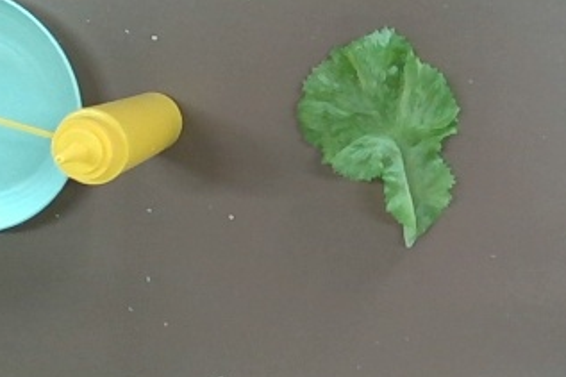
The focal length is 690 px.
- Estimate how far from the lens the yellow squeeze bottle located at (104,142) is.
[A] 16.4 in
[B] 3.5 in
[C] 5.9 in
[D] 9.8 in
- [A]
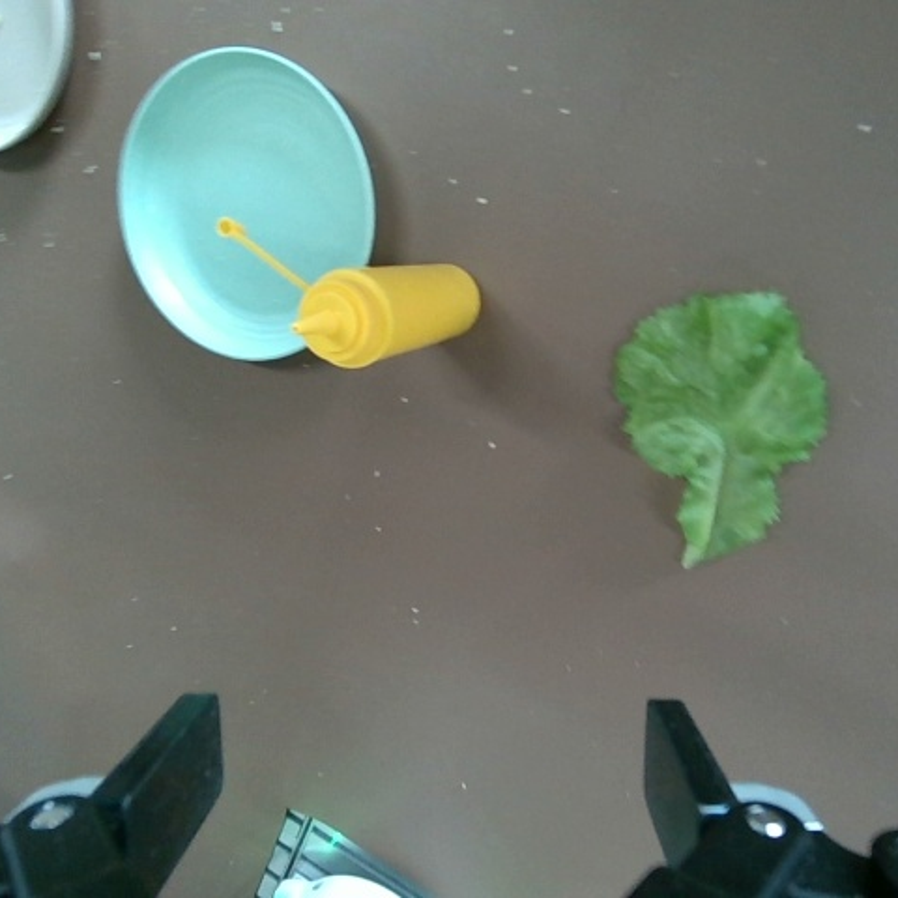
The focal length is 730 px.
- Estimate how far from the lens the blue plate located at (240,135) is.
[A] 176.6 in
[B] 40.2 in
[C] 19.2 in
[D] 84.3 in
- [C]
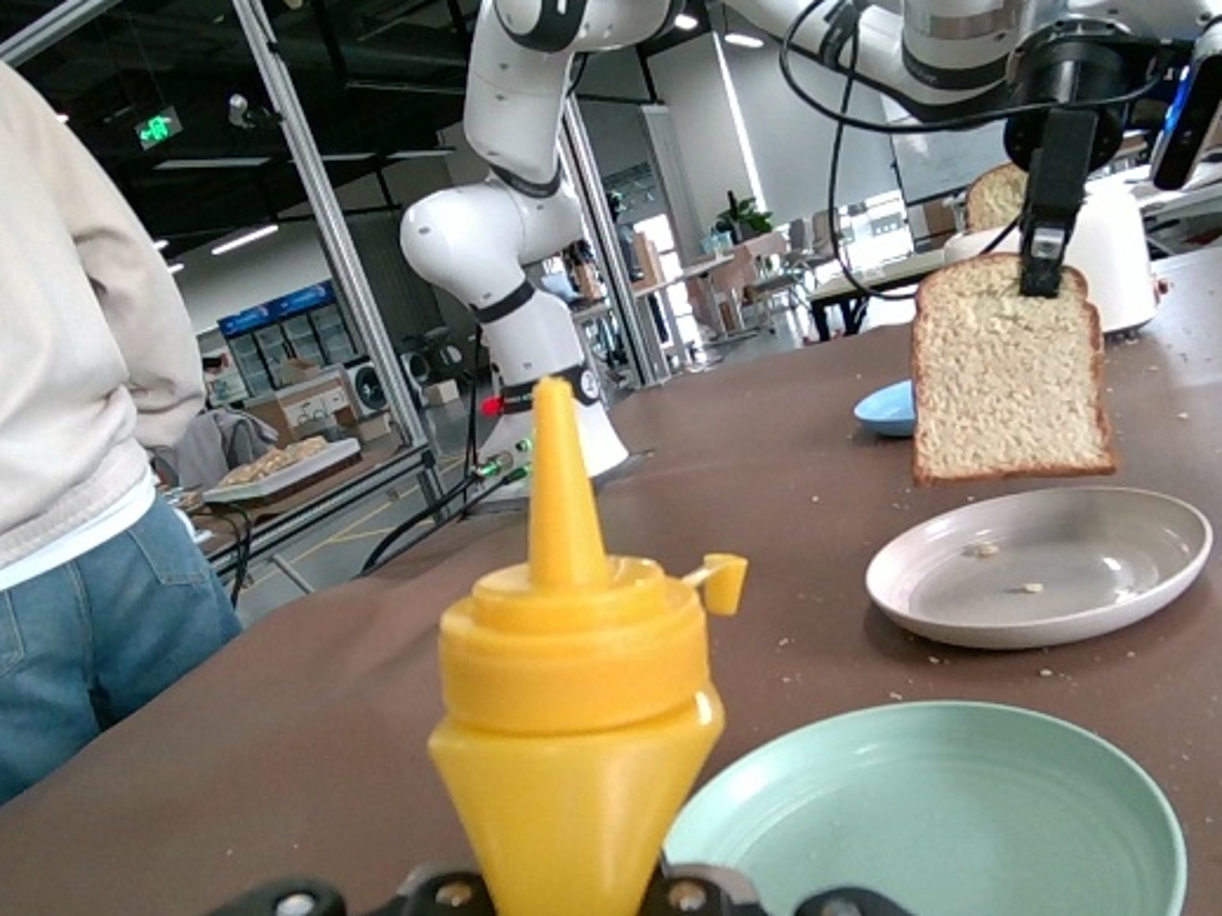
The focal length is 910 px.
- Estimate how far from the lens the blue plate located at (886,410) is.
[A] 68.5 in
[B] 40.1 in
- [B]
